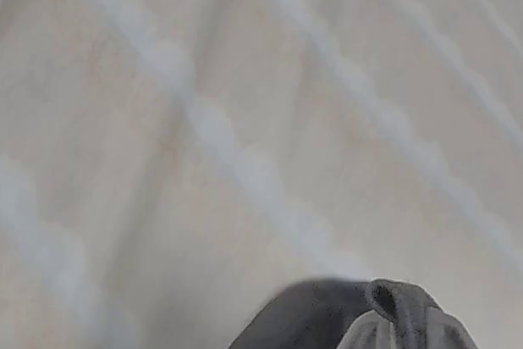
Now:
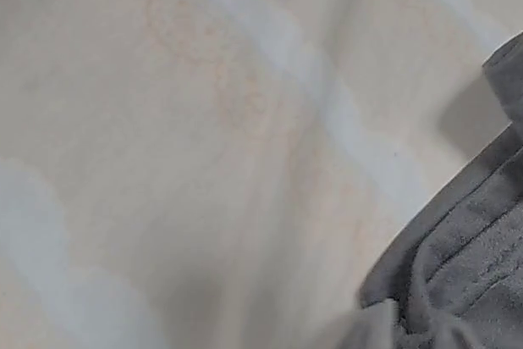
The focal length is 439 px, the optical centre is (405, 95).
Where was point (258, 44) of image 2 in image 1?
[61, 277]
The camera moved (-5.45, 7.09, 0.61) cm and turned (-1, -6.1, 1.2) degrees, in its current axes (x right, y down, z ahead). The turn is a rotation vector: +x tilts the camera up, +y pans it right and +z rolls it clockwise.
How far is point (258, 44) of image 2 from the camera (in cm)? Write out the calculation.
Match in image 1: (61, 277)
Lens distortion: too large to triangulate
Depth by eye ≈ 11.5 cm
